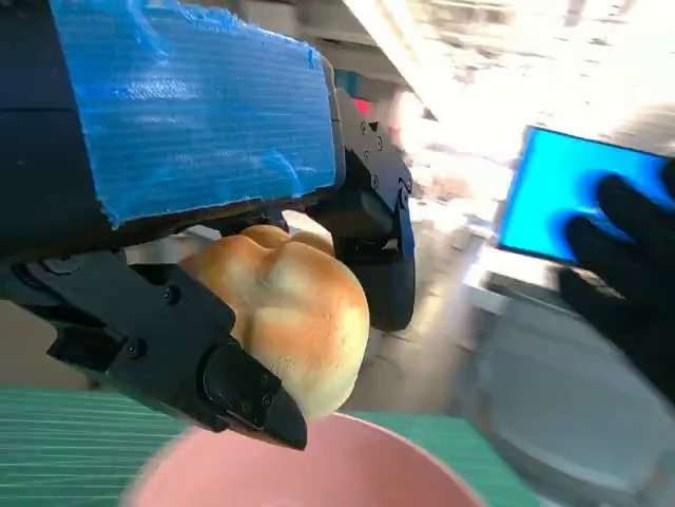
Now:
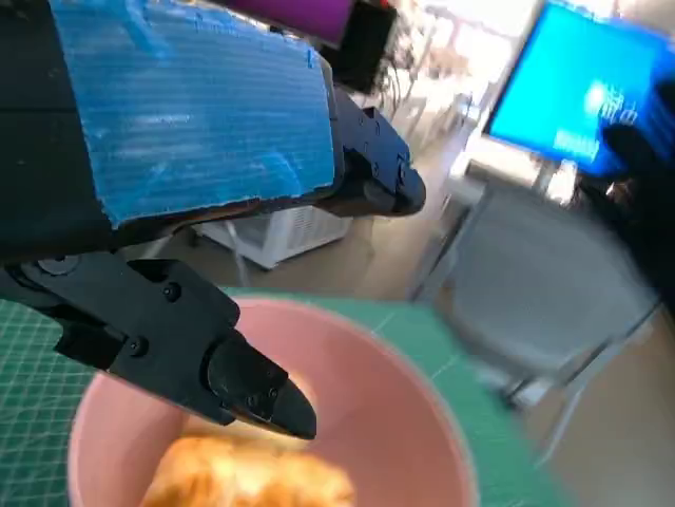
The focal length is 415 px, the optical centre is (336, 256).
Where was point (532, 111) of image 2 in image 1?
[539, 221]
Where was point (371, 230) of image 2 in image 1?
[399, 351]
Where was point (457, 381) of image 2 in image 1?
[504, 500]
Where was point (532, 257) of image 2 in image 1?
[568, 363]
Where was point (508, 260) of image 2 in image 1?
[544, 368]
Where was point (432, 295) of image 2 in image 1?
[469, 412]
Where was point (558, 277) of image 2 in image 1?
[602, 383]
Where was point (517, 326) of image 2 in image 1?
[569, 444]
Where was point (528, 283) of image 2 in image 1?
[571, 393]
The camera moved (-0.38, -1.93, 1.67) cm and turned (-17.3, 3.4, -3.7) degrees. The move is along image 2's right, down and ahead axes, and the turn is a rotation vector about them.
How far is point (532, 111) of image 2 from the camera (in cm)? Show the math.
Same point in image 1: (539, 221)
Lens distortion: small
Without the rotation = (539, 221) rotated by (17.3, -3.4, 3.7) degrees = (528, 104)
Shift in y = 104 - 111 = -7 px, too small to triangulate
Depth ≈ 114.5 cm
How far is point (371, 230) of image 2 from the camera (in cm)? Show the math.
Same point in image 1: (399, 351)
Lens distortion: small
Without the rotation = (399, 351) rotated by (17.3, -3.4, 3.7) degrees = (371, 227)
Shift in y = 227 - 230 = -3 px, too small to triangulate
Depth ≈ 211.7 cm
